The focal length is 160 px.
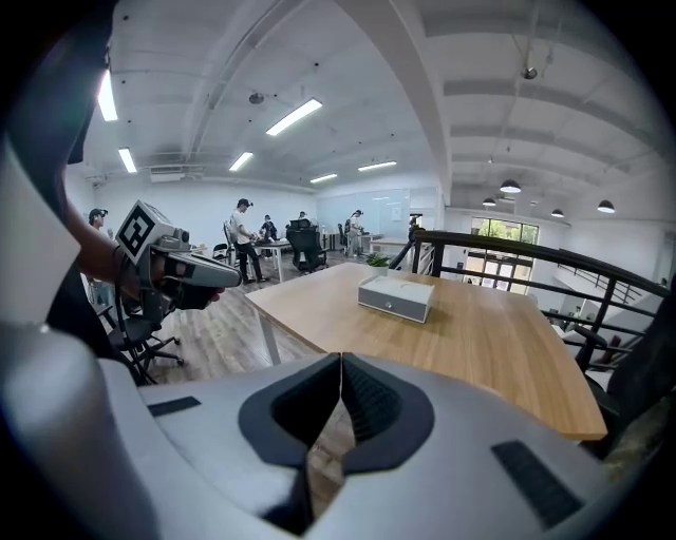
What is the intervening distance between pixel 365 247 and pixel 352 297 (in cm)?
530.9

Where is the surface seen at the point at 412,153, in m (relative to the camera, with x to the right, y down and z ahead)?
(2.315, -3.921, 4.235)

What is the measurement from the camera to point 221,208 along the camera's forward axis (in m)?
4.329

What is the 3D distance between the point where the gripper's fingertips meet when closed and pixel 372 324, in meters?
0.394

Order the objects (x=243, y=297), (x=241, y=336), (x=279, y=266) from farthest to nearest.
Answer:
(x=279, y=266), (x=243, y=297), (x=241, y=336)

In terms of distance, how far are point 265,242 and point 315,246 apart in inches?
59.77

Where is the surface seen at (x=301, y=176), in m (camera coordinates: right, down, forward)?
(-1.712, -4.200, 6.192)

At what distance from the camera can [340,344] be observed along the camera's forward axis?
0.391 meters

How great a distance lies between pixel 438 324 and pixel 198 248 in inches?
232.78

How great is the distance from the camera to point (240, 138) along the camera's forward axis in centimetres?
311.1

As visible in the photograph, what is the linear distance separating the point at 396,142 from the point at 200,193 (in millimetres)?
6271

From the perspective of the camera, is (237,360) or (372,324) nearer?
(372,324)

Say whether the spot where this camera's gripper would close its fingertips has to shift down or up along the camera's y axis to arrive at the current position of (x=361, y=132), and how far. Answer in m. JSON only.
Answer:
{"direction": "up", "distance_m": 4.003}

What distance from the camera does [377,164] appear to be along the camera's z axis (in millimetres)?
4381

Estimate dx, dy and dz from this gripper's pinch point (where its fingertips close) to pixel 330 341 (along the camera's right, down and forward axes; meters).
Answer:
(-0.023, 0.126, 0.298)

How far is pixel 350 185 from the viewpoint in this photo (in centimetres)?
610.2

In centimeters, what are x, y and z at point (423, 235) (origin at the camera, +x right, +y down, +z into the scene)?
(56.2, -26.2, 101.6)

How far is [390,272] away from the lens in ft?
3.230

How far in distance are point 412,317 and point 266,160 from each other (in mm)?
6356

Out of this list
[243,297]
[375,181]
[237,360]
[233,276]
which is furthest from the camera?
[375,181]

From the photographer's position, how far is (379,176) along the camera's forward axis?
5438 mm

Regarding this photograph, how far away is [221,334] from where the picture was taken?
1514mm

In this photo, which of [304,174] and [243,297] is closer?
[243,297]

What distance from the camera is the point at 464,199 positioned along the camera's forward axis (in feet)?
16.007

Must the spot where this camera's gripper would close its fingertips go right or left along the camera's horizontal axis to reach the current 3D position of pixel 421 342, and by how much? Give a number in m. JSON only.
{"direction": "right", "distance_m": 0.222}

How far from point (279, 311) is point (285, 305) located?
0.157ft

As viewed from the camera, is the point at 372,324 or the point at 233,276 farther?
the point at 372,324
